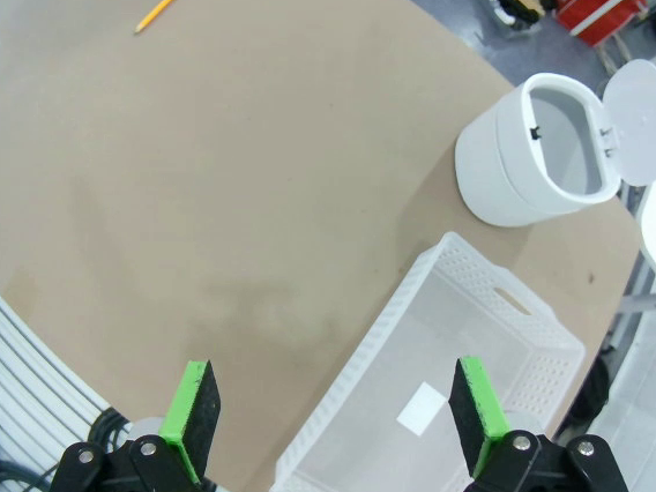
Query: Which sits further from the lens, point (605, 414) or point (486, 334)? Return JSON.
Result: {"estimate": "point (605, 414)"}
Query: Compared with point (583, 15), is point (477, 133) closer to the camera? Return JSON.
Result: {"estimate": true}
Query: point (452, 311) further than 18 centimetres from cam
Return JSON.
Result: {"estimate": true}
